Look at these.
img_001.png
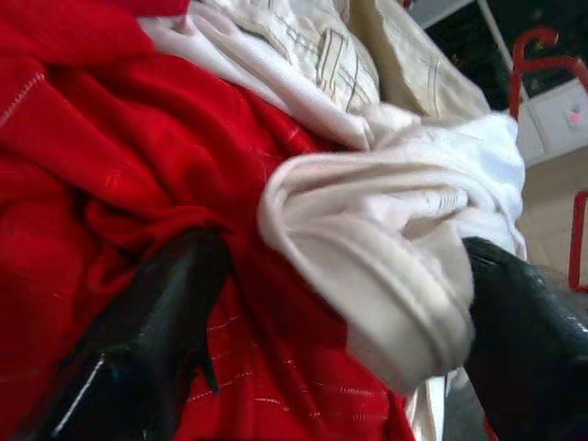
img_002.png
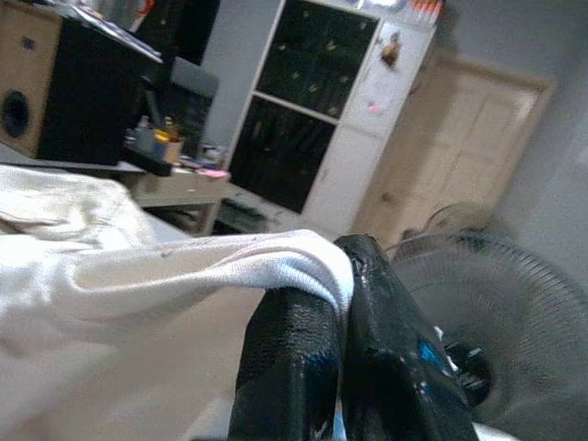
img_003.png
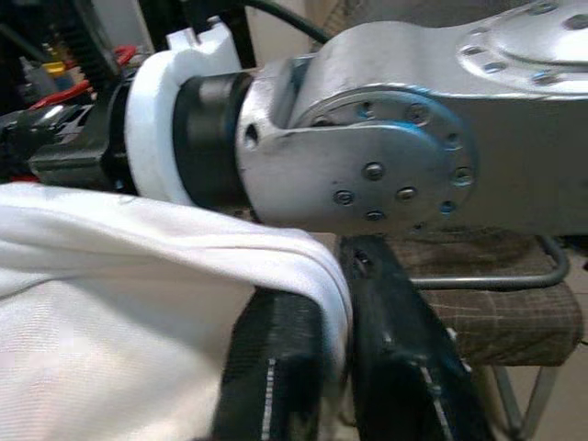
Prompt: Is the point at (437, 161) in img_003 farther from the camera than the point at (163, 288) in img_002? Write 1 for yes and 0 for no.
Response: 1

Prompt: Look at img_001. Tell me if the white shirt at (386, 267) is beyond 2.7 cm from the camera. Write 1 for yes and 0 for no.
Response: 1

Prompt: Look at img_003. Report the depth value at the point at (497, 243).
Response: 78 cm.

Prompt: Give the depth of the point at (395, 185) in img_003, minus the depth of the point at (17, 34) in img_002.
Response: -83 cm.

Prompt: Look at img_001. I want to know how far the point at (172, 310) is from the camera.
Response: 7 cm.

